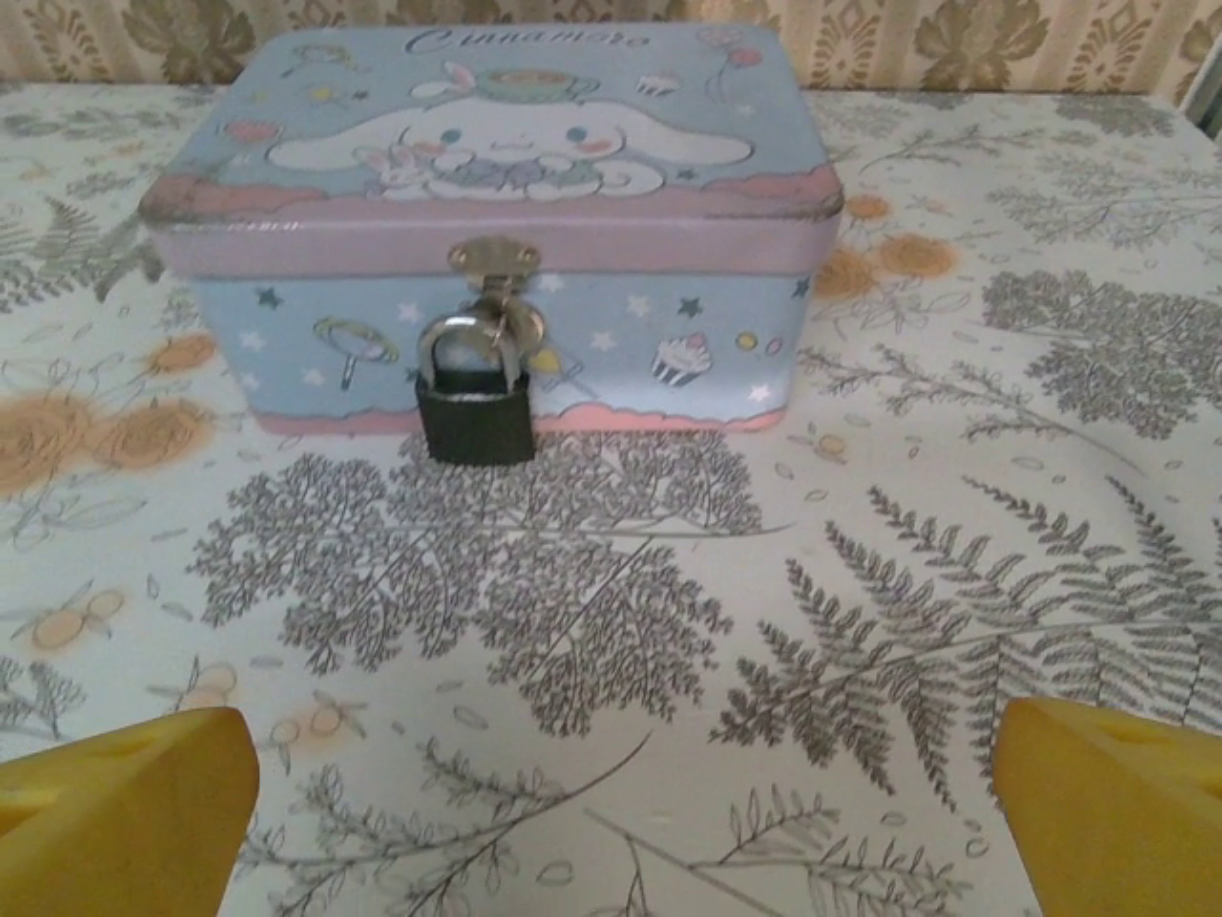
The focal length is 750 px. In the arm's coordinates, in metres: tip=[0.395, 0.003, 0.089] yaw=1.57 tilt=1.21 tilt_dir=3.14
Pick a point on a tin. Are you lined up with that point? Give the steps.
Tin: at (631, 287)
Spot straight below the gripper: (624, 898)
Gap right in the image ≈ 0.004 m
Gap up in the image ≈ 0.126 m
Image right, in the arm's axes = (cos(yaw), sin(yaw)) = (cos(1.57), sin(1.57)) = (0.001, 1.000)
Image up, in the arm's axes = (-sin(yaw), cos(yaw)) = (-1.000, 0.001)
Move = gap right × image right + gap up × image up = 0.004 × (0.001, 1.000) + 0.126 × (-1.000, 0.001) = (-0.126, 0.004) m
Goal = tip + move = (0.395, 0.003) + (-0.126, 0.004) = (0.269, 0.007) m
Distance to move = √((-0.126)² + 0.004²) = 0.126 m
Lined up (within 0.02 m)? 0.126 ≥ 0.02, so no
